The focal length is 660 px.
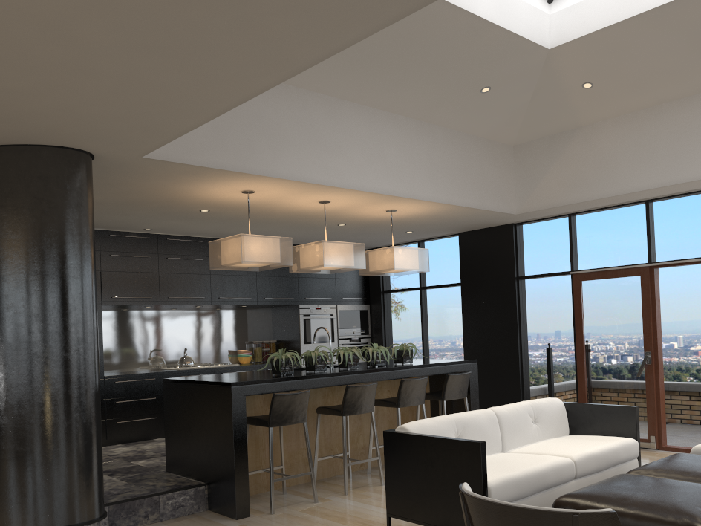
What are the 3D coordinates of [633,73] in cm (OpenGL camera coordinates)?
(264, 176, -633)

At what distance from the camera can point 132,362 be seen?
840cm

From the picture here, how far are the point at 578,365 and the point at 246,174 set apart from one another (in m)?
4.67

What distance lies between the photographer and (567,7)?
238 inches

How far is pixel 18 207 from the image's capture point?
4.31 metres

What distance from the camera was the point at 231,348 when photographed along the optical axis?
941 cm

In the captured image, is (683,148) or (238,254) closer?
(238,254)

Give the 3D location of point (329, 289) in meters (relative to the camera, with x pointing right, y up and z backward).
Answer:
(-0.32, -0.40, -9.88)

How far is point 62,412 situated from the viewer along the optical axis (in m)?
4.23

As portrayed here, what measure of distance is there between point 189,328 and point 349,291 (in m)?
2.52

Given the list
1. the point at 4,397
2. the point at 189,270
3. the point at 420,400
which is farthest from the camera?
the point at 189,270

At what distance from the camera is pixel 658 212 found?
7.26m

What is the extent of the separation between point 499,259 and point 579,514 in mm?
6278

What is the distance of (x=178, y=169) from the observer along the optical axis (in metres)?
5.16

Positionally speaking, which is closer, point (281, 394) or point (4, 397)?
point (4, 397)

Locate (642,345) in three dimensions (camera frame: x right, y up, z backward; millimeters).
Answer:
(3219, -914, -7206)

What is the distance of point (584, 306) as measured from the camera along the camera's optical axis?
7743 millimetres

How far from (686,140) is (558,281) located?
7.35ft

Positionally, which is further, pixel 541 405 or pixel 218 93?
pixel 541 405

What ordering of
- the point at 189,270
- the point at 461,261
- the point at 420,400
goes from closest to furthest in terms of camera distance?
the point at 420,400
the point at 189,270
the point at 461,261

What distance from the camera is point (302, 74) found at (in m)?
5.67

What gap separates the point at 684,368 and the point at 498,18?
5.56 meters

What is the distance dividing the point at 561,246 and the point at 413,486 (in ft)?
15.8
